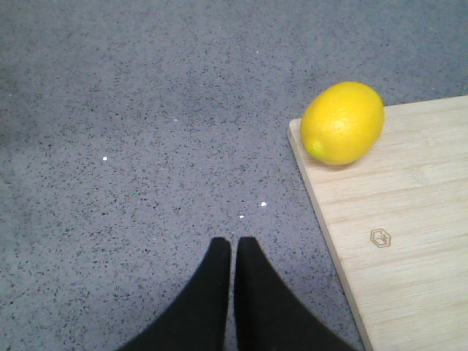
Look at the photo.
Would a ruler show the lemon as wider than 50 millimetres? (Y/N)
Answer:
Y.
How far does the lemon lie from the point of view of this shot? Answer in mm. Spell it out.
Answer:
Two hundred ninety-eight millimetres.
